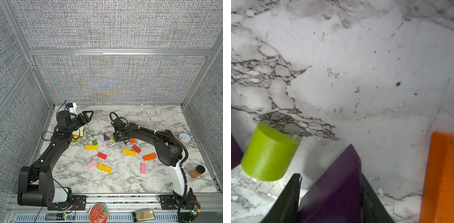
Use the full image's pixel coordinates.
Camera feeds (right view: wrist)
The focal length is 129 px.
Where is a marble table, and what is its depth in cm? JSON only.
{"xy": [368, 77], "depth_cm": 10.0}
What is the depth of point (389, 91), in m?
0.100
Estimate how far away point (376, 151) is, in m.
0.103
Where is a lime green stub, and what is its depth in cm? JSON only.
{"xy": [270, 155], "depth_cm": 8.9}
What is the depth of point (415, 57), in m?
0.098
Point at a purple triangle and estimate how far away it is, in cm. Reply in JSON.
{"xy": [336, 188], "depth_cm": 7.5}
